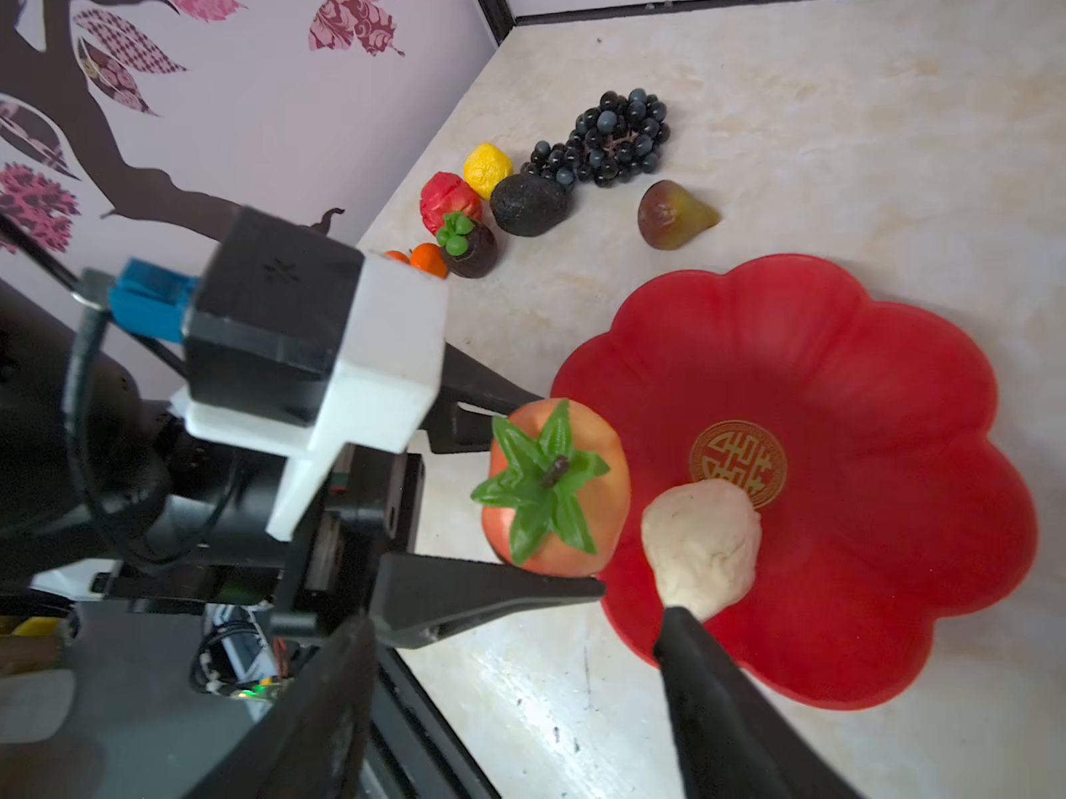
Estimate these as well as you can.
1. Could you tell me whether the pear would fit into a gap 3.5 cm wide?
no
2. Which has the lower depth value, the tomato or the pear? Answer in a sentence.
I'd say the tomato.
